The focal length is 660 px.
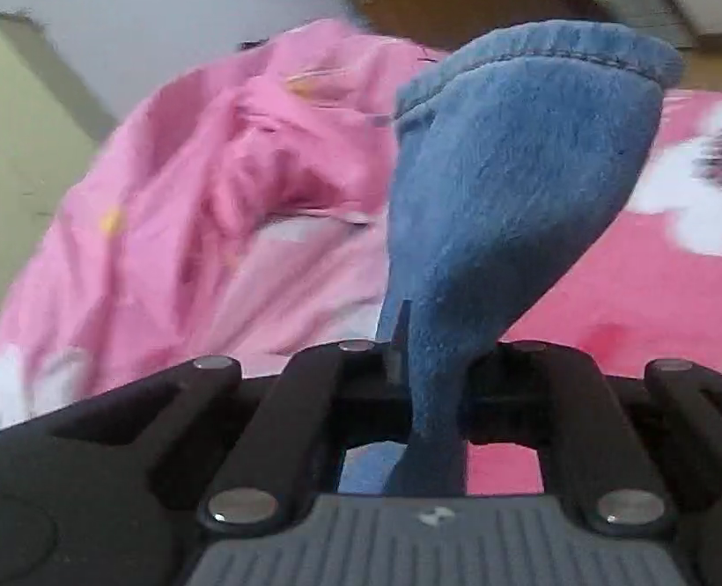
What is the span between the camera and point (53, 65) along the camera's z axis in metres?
2.237

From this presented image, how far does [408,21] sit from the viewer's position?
6.886 ft

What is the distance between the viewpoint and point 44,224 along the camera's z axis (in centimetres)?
213.6

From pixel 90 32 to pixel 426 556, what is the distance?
2743mm

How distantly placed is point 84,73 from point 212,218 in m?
1.954

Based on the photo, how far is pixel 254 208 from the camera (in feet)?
2.786

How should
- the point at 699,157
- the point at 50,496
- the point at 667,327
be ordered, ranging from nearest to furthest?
the point at 50,496 → the point at 667,327 → the point at 699,157

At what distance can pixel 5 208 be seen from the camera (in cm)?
210.3

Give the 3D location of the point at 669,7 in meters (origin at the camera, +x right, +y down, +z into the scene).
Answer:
(0.916, -0.829, 1.673)

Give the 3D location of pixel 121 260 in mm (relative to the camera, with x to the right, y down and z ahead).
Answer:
(-300, -32, 791)

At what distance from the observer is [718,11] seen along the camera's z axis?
4.847 feet

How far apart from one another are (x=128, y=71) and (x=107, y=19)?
232mm

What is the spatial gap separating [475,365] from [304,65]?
36.22 inches

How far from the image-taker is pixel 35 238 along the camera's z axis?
2137mm

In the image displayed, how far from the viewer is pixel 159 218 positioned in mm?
826

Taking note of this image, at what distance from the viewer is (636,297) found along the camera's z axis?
0.443 meters

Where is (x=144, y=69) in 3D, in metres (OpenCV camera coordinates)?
(-0.873, -0.847, 2.404)

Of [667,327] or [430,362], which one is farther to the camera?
[667,327]

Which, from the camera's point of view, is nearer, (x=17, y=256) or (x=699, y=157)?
(x=699, y=157)

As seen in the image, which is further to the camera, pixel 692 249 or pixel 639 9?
pixel 639 9

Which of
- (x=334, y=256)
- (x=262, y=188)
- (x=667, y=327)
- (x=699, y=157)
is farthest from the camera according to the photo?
(x=262, y=188)

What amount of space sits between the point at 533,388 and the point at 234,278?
71.9cm

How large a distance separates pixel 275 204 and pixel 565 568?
842mm
